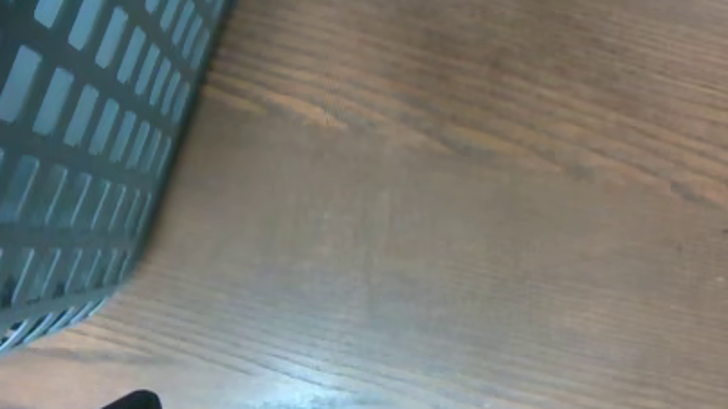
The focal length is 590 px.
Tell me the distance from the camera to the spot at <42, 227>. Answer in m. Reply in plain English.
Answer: About 0.265 m.
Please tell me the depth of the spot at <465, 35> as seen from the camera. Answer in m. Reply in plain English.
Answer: Depth: 0.433 m.
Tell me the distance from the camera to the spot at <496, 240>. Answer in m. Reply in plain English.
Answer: 0.415 m from the camera.
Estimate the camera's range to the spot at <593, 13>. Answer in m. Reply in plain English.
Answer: Somewhere near 0.429 m.
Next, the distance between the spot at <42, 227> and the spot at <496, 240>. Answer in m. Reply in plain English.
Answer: 0.275 m
